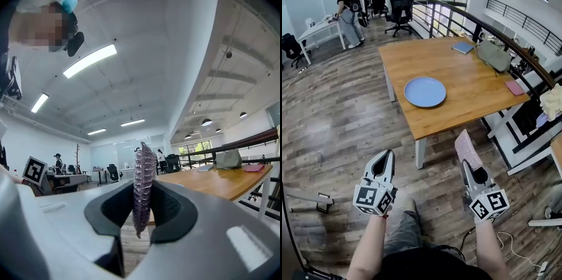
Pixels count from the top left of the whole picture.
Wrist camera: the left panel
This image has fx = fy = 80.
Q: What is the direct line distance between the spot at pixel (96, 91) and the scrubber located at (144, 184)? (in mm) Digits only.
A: 3697
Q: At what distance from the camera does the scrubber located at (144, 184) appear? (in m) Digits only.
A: 0.087
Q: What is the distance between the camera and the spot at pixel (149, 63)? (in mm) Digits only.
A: 1988
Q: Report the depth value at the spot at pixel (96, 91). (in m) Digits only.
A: 2.751
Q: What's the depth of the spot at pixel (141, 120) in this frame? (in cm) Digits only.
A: 366.9
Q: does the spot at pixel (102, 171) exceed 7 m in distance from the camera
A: no
